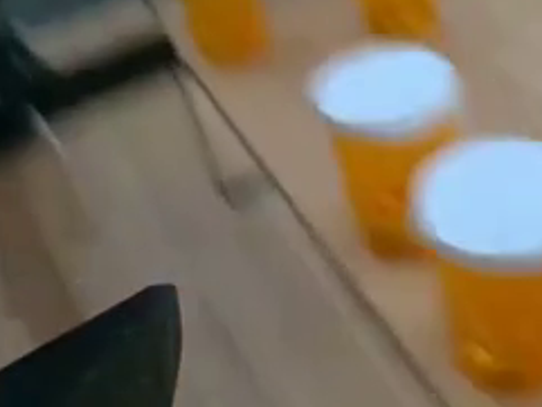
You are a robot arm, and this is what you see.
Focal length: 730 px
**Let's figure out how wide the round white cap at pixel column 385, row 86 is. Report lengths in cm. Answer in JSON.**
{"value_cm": 4.8}

